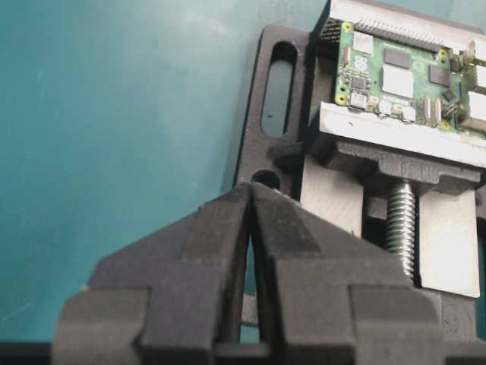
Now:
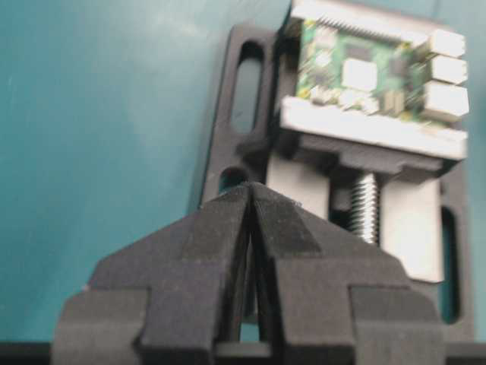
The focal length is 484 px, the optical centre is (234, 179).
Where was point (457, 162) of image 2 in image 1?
out of view
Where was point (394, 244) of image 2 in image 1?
[430, 257]
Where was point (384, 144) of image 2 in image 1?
[423, 153]
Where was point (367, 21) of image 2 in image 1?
[407, 27]
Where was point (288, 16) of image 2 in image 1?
[325, 18]
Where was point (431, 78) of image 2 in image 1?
[472, 88]
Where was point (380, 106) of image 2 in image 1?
[418, 114]
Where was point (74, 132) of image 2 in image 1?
[102, 130]
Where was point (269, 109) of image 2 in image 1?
[301, 113]
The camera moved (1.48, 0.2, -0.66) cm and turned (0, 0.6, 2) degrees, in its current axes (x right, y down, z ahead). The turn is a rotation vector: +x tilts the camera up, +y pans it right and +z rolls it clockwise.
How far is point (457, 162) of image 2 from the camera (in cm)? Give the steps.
Match in image 1: out of view, so can't triangulate
Estimated depth ≈ 26.3 cm
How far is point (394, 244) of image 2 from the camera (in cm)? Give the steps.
Match in image 1: (430, 257)
Lens distortion: small
Corrected for the turn = (430, 257) rotated by (0, -0.6, -2) degrees = (427, 250)
Shift in x = 427 - 394 = 33 px
Pixels from centre = 427 - 234 = 193 px
Depth = (focal length × move right - pixels from centre × move ahead) / shift = (484 × 1.48 - 193 × (-0.66)) / 33 = (716.32 - (-127.38)) / 33 = 843.7 / 33 = 25.6 cm
